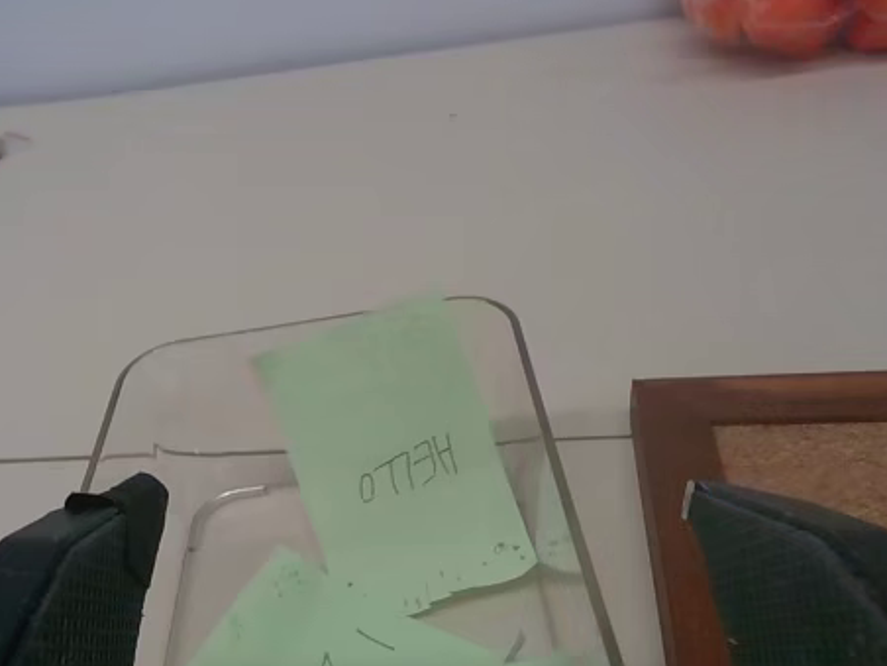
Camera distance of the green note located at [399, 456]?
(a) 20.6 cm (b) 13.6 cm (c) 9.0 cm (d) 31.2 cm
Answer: a
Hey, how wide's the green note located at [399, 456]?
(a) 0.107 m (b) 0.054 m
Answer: b
